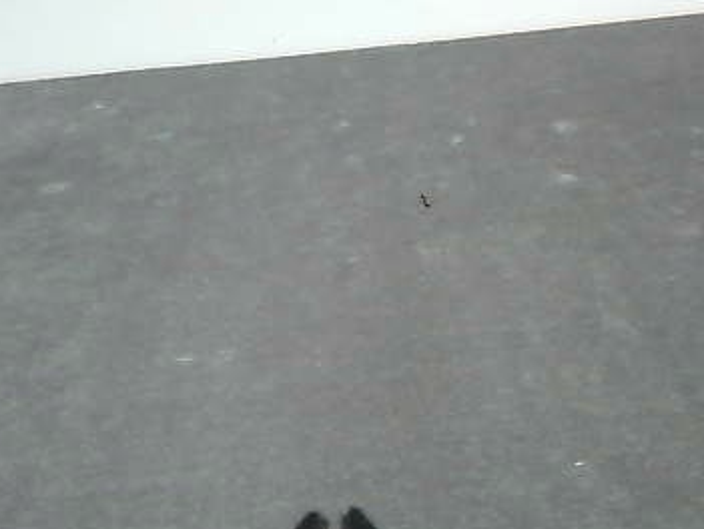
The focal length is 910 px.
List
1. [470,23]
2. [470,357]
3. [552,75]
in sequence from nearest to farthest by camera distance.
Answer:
[470,357] → [552,75] → [470,23]

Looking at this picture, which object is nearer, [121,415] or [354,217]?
[121,415]

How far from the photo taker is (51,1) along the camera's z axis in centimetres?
67.8

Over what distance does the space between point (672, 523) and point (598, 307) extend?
0.12 metres

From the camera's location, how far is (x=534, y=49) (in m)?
0.68

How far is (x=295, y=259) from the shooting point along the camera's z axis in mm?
430

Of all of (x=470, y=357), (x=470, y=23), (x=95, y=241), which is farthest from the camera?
(x=470, y=23)

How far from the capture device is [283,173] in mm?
518

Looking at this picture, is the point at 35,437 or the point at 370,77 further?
the point at 370,77

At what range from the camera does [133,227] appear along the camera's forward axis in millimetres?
473

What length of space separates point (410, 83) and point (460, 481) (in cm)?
39.6

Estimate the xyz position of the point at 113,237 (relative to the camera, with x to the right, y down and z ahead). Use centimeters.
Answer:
(-12.2, -1.4, 46.6)

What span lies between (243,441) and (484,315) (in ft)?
0.39

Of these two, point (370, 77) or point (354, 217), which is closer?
point (354, 217)

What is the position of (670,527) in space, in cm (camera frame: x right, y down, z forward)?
(9.5, 7.8, 26.9)

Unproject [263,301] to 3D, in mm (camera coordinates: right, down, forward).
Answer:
(-39, 16, 399)

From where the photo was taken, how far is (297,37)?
705mm

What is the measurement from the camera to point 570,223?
44.1cm

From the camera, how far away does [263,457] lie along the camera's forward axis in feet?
1.01

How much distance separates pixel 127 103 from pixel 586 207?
0.35m

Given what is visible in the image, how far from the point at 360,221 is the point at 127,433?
0.18m

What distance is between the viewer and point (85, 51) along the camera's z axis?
69.8 centimetres

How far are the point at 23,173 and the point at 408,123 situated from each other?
0.24 meters
